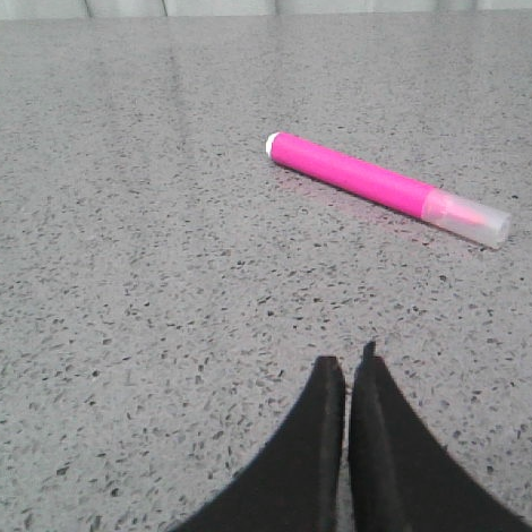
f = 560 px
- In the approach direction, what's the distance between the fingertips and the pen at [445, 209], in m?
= 0.127
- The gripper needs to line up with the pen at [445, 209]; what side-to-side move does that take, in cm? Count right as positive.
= 4.3
